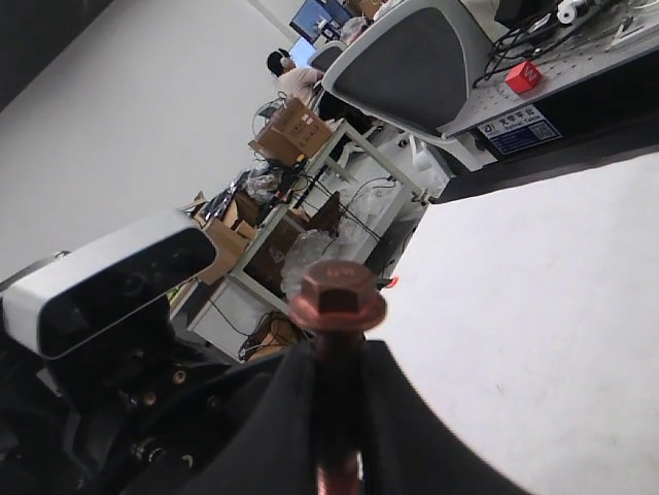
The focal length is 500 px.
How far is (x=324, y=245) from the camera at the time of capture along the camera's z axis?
9.276 ft

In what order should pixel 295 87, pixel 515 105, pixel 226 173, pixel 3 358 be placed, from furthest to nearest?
pixel 226 173, pixel 295 87, pixel 515 105, pixel 3 358

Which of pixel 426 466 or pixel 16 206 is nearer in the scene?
pixel 426 466

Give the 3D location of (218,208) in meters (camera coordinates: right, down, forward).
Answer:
(-0.531, -0.076, 2.325)

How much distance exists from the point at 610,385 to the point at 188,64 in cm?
320.0

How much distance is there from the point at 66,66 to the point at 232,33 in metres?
1.005

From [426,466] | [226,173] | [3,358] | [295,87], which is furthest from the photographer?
[226,173]

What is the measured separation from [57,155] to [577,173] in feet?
10.257

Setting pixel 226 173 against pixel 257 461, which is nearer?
pixel 257 461

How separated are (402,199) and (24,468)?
2.669m

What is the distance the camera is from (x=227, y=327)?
2.619 metres

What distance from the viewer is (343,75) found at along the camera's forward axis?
3.683 feet

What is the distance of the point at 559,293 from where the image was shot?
51.5 cm

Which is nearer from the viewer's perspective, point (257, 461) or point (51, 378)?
point (257, 461)

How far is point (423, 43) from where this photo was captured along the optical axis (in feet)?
3.322

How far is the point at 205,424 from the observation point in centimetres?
21.6

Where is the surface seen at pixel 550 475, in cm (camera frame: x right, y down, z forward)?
(16.6, 19.2, 39.1)

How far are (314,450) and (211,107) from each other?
331.9 centimetres

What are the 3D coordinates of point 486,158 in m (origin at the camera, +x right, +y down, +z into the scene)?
(0.269, -0.118, 0.892)

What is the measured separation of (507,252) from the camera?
63.2 centimetres

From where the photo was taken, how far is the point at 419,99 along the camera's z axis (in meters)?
1.171

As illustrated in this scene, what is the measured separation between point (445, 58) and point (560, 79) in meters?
0.443

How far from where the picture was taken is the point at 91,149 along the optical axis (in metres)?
3.080
